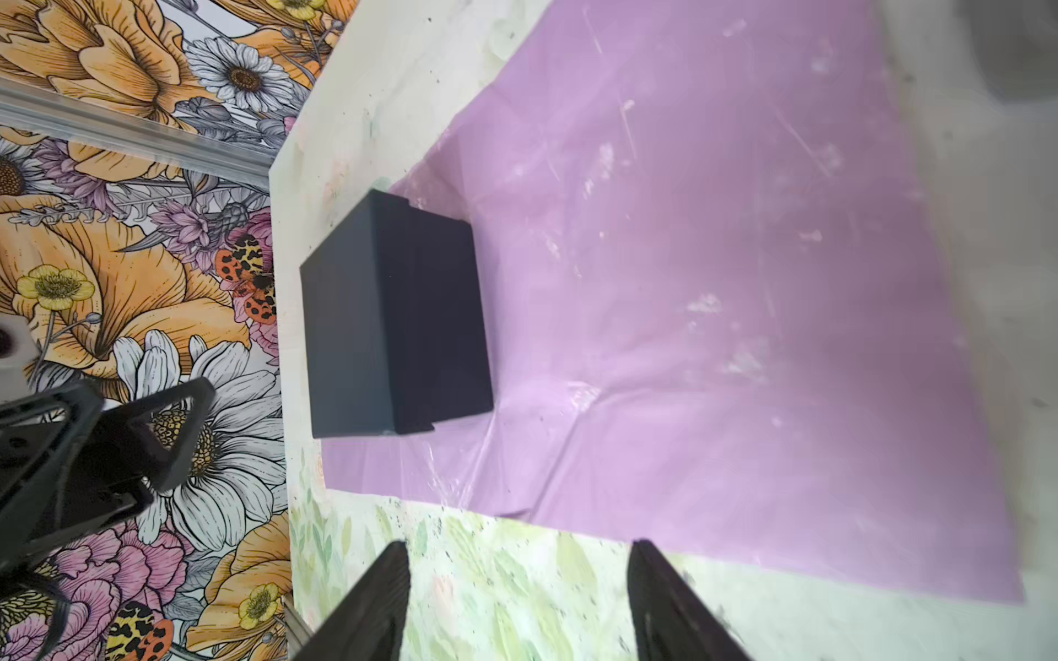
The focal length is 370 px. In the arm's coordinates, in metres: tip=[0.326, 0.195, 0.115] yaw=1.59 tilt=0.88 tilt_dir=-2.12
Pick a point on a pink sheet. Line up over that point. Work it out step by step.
Pink sheet: pixel (736, 407)
Where the gripper would land: (679, 462)
Gap right in the picture ≈ 0.023 m
Gap up in the picture ≈ 0.027 m
Picture right, in the arm's axes = (cos(yaw), sin(yaw)) = (cos(1.59), sin(1.59)) = (-0.019, 1.000)
Picture up, in the arm's axes = (-sin(yaw), cos(yaw)) = (-1.000, -0.019)
Move = gap right × picture right + gap up × picture up = 0.023 × (-0.019, 1.000) + 0.027 × (-1.000, -0.019) = (-0.027, 0.022) m
Target = tip + move = (0.326, 0.195) + (-0.027, 0.022) = (0.299, 0.217) m
Distance to move = √((-0.027)² + 0.022²) = 0.035 m
Already lined up (within 0.02 m)? 0.035 ≥ 0.02, so no
